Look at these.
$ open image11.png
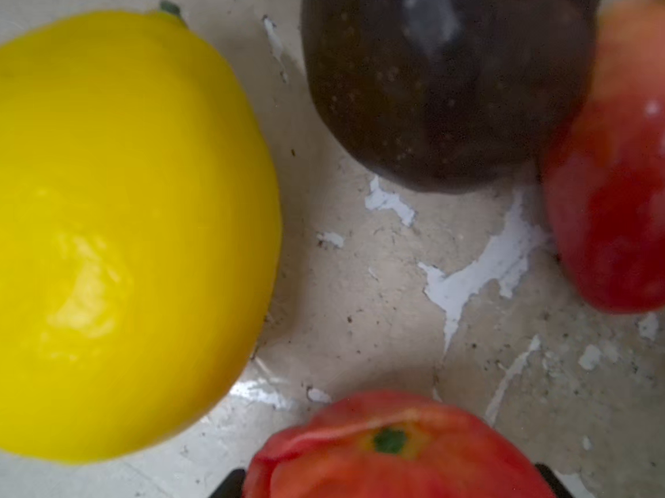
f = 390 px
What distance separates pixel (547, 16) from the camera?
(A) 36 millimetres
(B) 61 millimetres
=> B
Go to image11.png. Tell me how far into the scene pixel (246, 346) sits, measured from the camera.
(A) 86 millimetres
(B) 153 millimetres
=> A
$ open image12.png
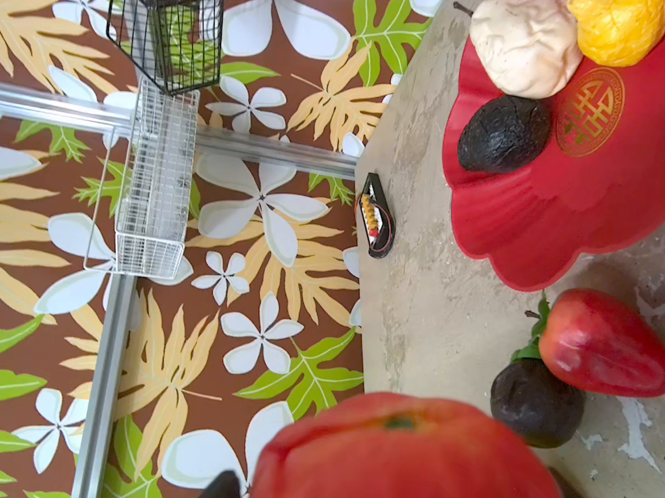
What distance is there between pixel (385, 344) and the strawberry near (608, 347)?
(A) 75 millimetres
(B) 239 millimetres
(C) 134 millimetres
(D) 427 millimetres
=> D
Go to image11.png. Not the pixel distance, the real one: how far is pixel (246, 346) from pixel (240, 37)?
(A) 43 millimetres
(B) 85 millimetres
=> B
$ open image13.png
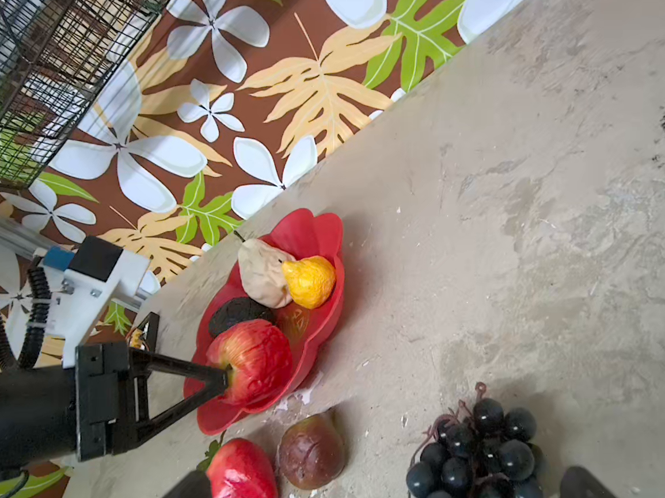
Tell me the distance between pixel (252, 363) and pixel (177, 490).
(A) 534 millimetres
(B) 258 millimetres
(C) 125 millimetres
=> B
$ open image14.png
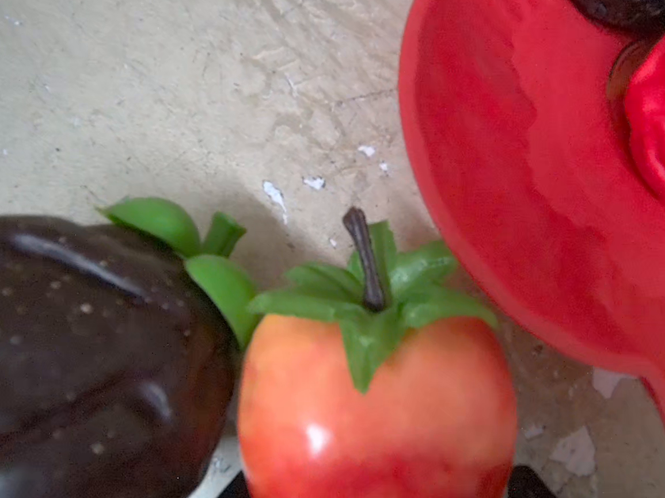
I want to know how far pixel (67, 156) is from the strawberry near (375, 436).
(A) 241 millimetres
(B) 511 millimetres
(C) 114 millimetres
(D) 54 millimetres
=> C
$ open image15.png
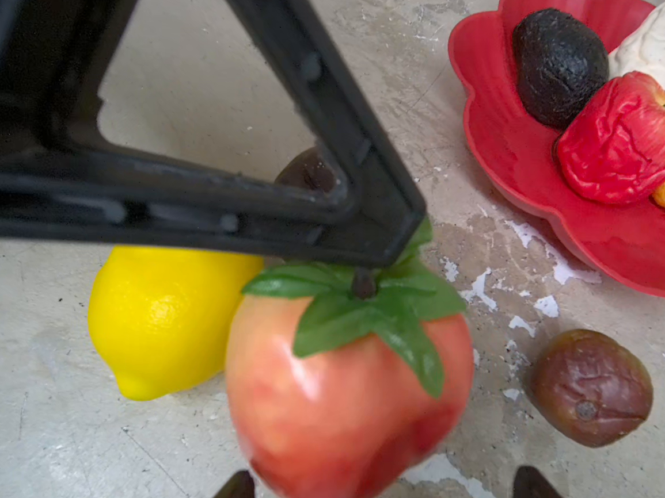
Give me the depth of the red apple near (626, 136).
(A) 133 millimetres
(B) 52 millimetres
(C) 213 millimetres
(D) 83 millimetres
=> C
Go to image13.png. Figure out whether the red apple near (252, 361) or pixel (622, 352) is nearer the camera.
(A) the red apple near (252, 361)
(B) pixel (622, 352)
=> B
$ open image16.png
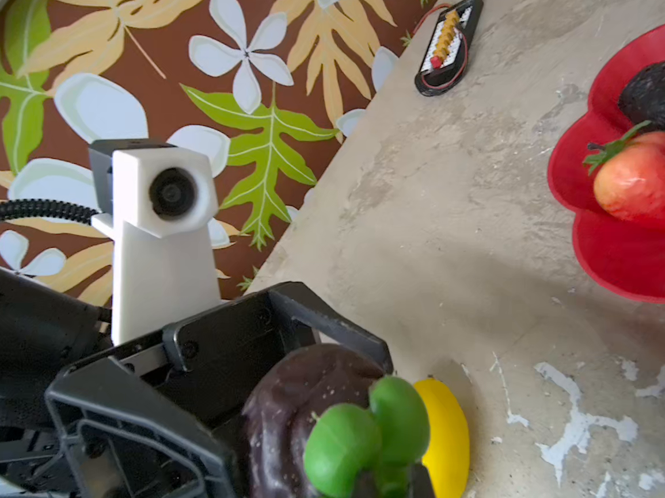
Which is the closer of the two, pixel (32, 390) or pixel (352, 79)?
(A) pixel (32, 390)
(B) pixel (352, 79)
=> A
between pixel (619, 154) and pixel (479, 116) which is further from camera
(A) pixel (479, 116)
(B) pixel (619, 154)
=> A
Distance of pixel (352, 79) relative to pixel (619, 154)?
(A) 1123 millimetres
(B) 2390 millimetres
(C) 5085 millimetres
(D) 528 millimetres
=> D
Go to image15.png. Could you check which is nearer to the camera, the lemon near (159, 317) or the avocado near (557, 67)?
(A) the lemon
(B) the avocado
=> A
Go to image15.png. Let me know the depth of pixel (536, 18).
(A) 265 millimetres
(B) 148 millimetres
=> A
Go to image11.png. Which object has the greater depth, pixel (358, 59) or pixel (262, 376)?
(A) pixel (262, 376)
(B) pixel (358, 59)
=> A
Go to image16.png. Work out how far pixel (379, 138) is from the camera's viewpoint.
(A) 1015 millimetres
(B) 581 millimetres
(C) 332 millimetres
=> B
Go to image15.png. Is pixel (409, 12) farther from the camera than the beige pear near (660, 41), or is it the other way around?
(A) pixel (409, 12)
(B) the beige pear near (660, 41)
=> A
